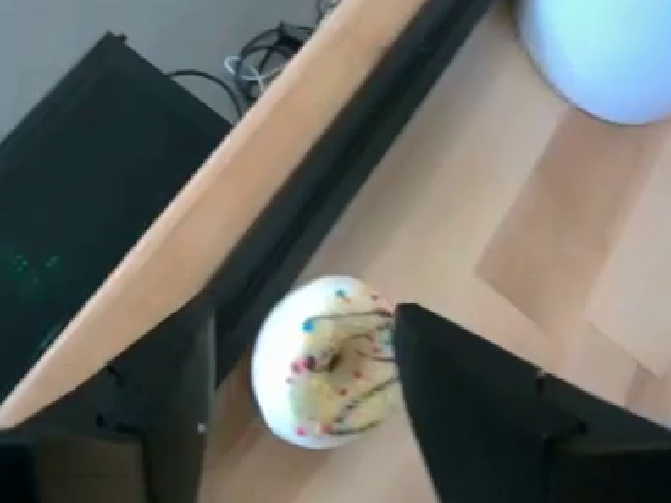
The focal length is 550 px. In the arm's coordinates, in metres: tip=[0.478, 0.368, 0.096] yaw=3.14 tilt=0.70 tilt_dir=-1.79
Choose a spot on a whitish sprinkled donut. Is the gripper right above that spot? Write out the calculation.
Whitish sprinkled donut: pixel (329, 380)
Where the gripper would land: (276, 346)
Gap right in the image ≈ 0.015 m
Gap up in the image ≈ -0.008 m
Image right, in the arm's axes = (cos(yaw), sin(yaw)) = (cos(3.14), sin(3.14)) = (-1.000, 0.002)
Image up, in the arm's axes = (-sin(yaw), cos(yaw)) = (-0.002, -1.000)
Move = gap right · image right + gap up · image up = 0.015 · (-1.000, 0.002) + (-0.008) · (-0.002, -1.000) = (-0.015, 0.008) m
Target = tip + move = (0.478, 0.368) + (-0.015, 0.008) = (0.463, 0.376) m
Length of the move = √((-0.015)² + 0.008²) = 0.017 m
Lined up (within 0.02 m)? 0.017 < 0.02, so yes
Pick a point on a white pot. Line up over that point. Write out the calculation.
White pot: pixel (639, 21)
Where the gripper would land: (276, 346)
Gap right in the image ≈ 0.123 m
Gap up in the image ≈ 0.107 m
Image right, in the arm's axes = (cos(yaw), sin(yaw)) = (cos(3.14), sin(3.14)) = (-1.000, 0.002)
Image up, in the arm's axes = (-sin(yaw), cos(yaw)) = (-0.002, -1.000)
Move = gap right · image right + gap up · image up = 0.123 · (-1.000, 0.002) + 0.107 · (-0.002, -1.000) = (-0.123, -0.107) m
Target = tip + move = (0.478, 0.368) + (-0.123, -0.107) = (0.355, 0.261) m
Length of the move = √((-0.123)² + (-0.107)²) = 0.163 m
Lined up before moving (within 0.02 m)? 0.163 ≥ 0.02, so no
